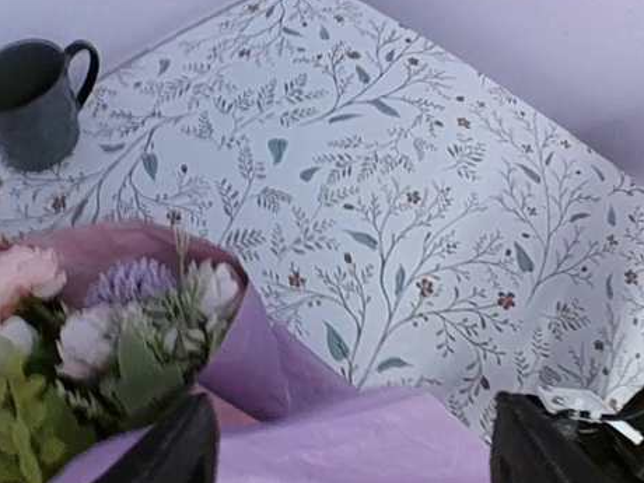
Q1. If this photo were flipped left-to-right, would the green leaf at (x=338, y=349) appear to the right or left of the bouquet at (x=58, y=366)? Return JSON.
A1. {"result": "left"}

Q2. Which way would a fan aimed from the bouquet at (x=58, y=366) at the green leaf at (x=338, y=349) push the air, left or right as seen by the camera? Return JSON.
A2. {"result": "right"}

